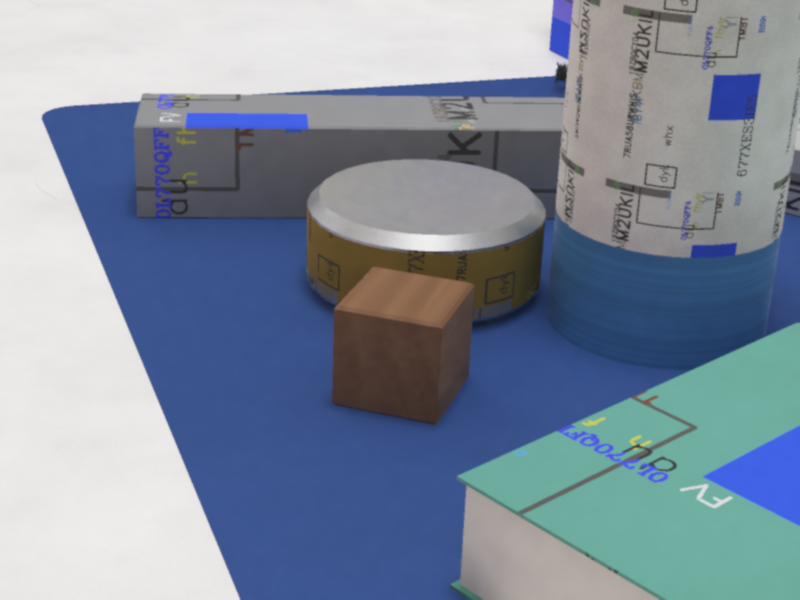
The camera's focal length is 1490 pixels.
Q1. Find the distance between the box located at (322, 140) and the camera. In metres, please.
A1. 0.586

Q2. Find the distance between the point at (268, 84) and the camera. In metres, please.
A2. 0.773

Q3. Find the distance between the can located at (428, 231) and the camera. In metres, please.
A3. 0.497

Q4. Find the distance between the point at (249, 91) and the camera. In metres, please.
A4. 0.760

